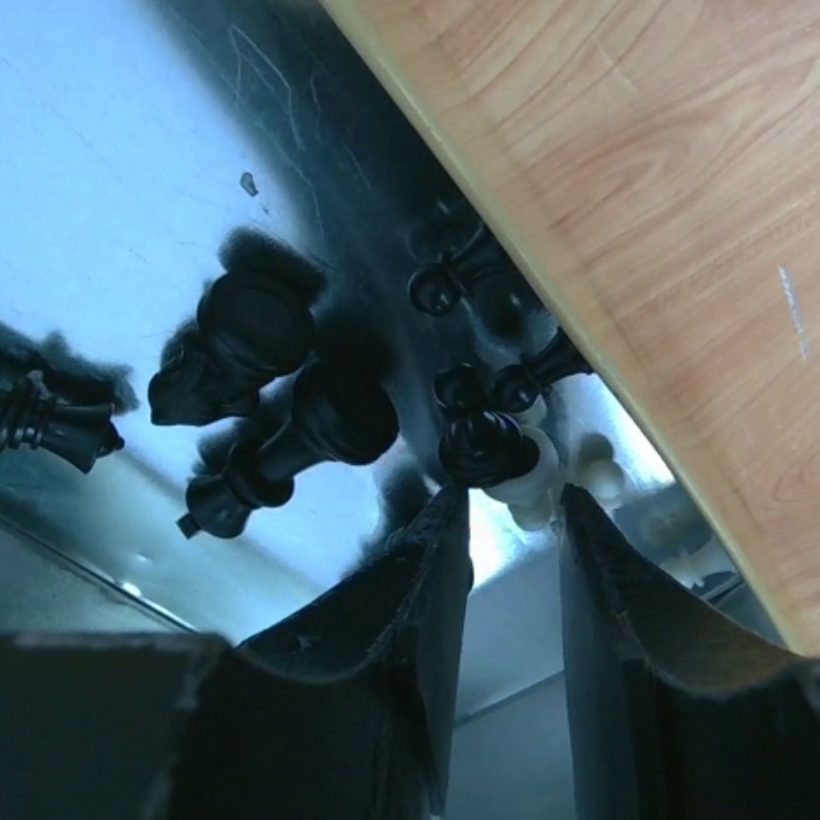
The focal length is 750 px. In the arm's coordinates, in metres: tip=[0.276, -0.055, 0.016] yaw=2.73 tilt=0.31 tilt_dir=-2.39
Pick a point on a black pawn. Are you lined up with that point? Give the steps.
Black pawn: at (481, 447)
Spot straight below the gripper: (515, 501)
Gap right in the picture ~ -0.007 m
Gap up in the picture ~ 0.018 m
Picture right, in the arm's axes = (cos(yaw), sin(yaw)) = (cos(2.73), sin(2.73)) = (-0.916, 0.400)
Picture up, in the arm's axes = (-sin(yaw), cos(yaw)) = (-0.400, -0.916)
Move = gap right * picture right + gap up * picture up = -0.007 * (-0.916, 0.400) + 0.018 * (-0.400, -0.916) = (-0.001, -0.019) m
New position = tip + move = (0.276, -0.055) + (-0.001, -0.019) = (0.275, -0.074) m
Distance to move = sqrt((-0.001)**2 + (-0.019)**2) = 0.019 m
Lined up (within 0.02 m)? 0.019 < 0.02, so yes
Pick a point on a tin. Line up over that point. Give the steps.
Tin: at (37, 163)
Spot straight below the gripper: (515, 501)
Gap right in the picture ~ -0.070 m
Gap up in the picture ~ 0.066 m
Picture right, in the arm's axes = (cos(yaw), sin(yaw)) = (cos(2.73), sin(2.73)) = (-0.916, 0.400)
Picture up, in the arm's axes = (-sin(yaw), cos(yaw)) = (-0.400, -0.916)
Move = gap right * picture right + gap up * picture up = -0.070 * (-0.916, 0.400) + 0.066 * (-0.400, -0.916) = (0.038, -0.088) m
New position = tip + move = (0.276, -0.055) + (0.038, -0.088) = (0.314, -0.143) m
Distance to move = sqrt(0.038**2 + (-0.088)**2) = 0.096 m
Lined up before moving (within 0.02 m)? 0.096 >= 0.02, so no
